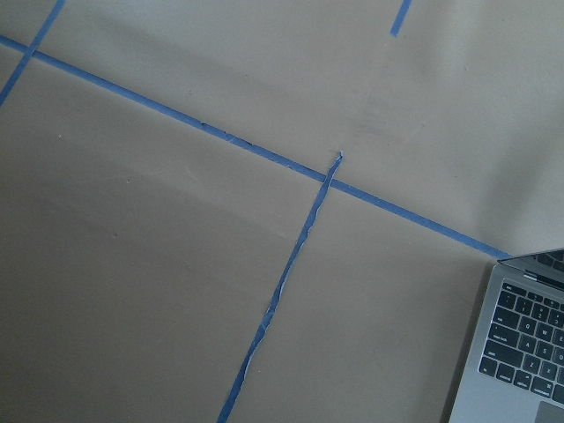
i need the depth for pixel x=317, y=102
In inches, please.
19.5
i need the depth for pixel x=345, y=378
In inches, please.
17.2
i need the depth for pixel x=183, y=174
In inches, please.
18.8
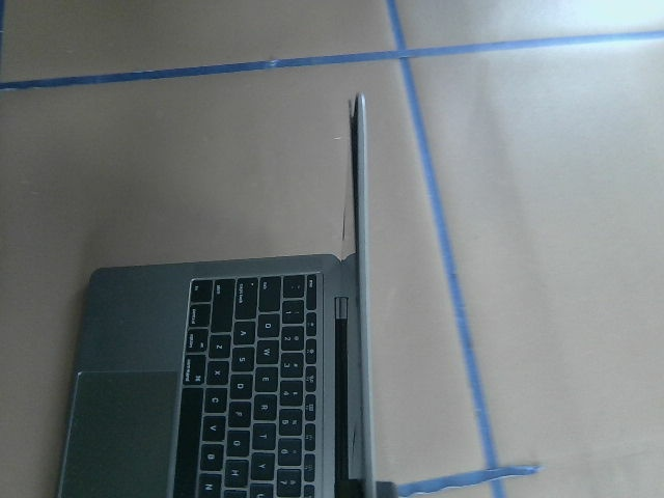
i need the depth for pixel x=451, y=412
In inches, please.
15.6
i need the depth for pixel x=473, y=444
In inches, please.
15.4
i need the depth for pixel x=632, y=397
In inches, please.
16.3
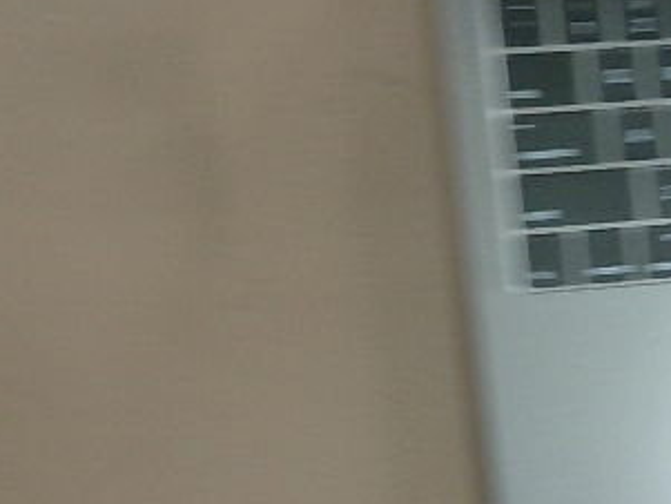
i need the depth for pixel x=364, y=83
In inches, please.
12.7
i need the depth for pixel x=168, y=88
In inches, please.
12.8
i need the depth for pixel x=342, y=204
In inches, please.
12.8
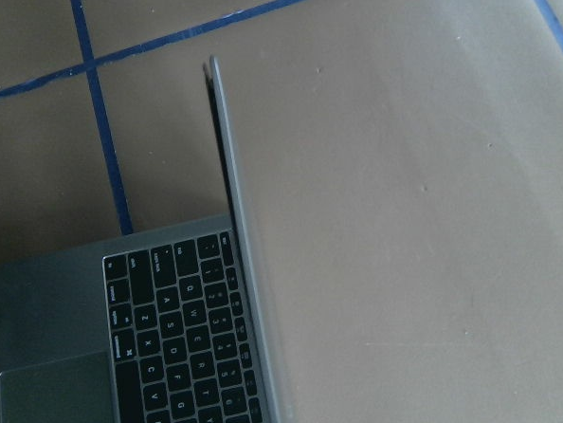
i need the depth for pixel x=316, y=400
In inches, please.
12.5
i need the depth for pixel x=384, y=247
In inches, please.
13.4
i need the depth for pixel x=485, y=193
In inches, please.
13.6
